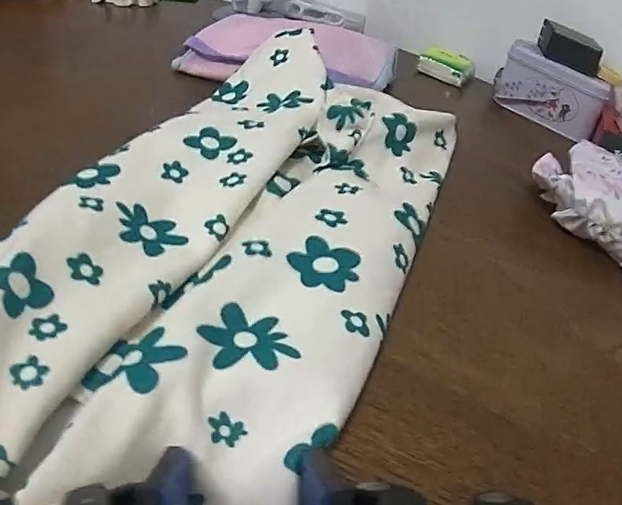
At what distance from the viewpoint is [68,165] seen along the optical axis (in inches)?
11.37

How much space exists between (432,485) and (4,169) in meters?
0.268

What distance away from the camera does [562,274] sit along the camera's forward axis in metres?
0.295

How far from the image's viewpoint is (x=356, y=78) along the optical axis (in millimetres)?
410

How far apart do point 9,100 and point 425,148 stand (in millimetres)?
285

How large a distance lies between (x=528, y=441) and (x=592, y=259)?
160 mm

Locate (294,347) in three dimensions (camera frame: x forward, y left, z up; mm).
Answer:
(195, 6, -33)

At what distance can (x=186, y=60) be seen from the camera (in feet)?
1.332

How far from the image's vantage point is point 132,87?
0.377 meters

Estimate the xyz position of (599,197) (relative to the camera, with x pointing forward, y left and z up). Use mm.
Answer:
(318, -182, 39)

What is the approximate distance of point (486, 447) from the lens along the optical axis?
195mm

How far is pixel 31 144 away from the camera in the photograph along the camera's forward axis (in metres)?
0.300

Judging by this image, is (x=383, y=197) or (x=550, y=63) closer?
(x=383, y=197)

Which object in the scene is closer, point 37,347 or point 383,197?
point 37,347

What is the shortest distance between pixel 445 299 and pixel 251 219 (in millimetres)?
97

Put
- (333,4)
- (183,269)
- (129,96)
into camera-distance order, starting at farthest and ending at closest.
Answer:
(333,4)
(129,96)
(183,269)

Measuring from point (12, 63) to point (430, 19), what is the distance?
42.1 centimetres

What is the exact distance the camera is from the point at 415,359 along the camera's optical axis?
22.4 centimetres

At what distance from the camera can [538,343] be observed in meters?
0.246

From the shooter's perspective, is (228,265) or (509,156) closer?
(228,265)

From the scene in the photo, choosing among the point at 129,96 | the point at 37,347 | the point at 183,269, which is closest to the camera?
the point at 37,347

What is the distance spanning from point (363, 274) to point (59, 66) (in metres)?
0.317

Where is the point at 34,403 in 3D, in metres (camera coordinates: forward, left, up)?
(0.138, 0.077, -0.041)
